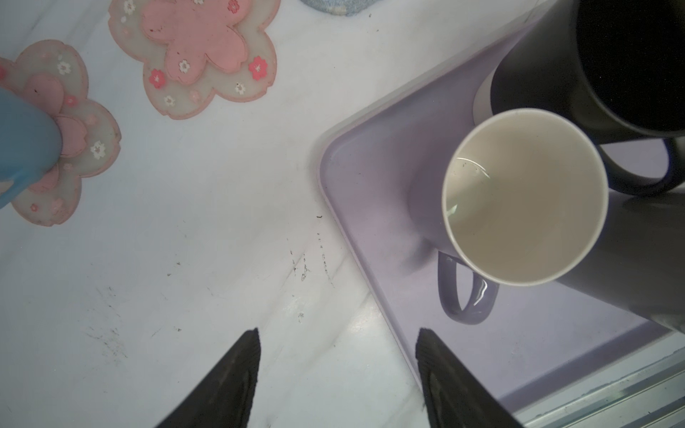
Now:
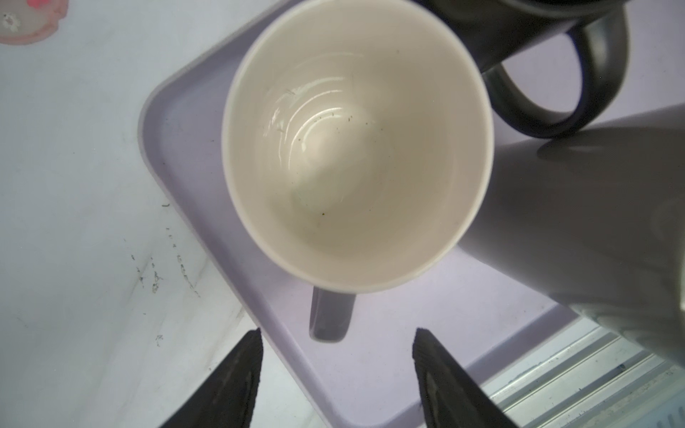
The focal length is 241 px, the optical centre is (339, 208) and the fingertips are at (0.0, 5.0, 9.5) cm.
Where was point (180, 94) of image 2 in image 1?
[342, 140]
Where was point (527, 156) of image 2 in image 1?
[616, 206]
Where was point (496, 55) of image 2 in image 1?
[599, 141]
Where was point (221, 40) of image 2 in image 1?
[375, 104]
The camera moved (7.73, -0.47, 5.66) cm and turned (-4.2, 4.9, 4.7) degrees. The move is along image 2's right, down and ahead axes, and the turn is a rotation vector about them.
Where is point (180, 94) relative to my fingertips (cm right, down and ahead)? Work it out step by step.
Match in image 1: (342, 140)
Lens distortion: small
With the camera's turn undone = (342, 140) rotated by (4.2, -4.9, -4.7) degrees = (315, 121)
Disparity in x = 315 − 180 = 135 px
Pixels from centre = 315 − 339 = -24 px
Depth = (focal length × move right − pixels from centre × move ahead) ÷ disparity = (241 × 7.73 − (-24) × 5.66) ÷ 135 = (1862.93 − (-135.84)) ÷ 135 = 1998.77 ÷ 135 = 14.8 cm
Right of the camera ≈ -9.8 cm
Down from the camera ≈ -6.5 cm
Offset = (right, down, depth) − fingertips = (-9.8, -6.5, 14.8) − (0.0, 5.0, 9.5) = (-9.8, -11.5, 5.3) cm
Between the fingers? no
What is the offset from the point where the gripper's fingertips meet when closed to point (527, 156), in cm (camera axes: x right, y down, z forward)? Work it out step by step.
Match in image 1: (616, 206)
Lens distortion: small
With the camera's turn undone = (616, 206) rotated by (4.2, -4.9, -4.7) degrees = (572, 169)
Disparity in x = 572 − 527 = 45 px
Pixels from centre = 572 − 339 = 233 px
Depth = (focal length × move right − pixels from centre × move ahead) ÷ disparity = (241 × 7.73 − 233 × 5.66) ÷ 45 = (1862.93 − 1318.78) ÷ 45 = 544.15 ÷ 45 = 12.1 cm
Right of the camera ≈ 9.5 cm
Down from the camera ≈ -2.4 cm
Offset = (right, down, depth) − fingertips = (9.5, -2.4, 12.1) − (0.0, 5.0, 9.5) = (9.5, -7.4, 2.6) cm
Between the fingers? no
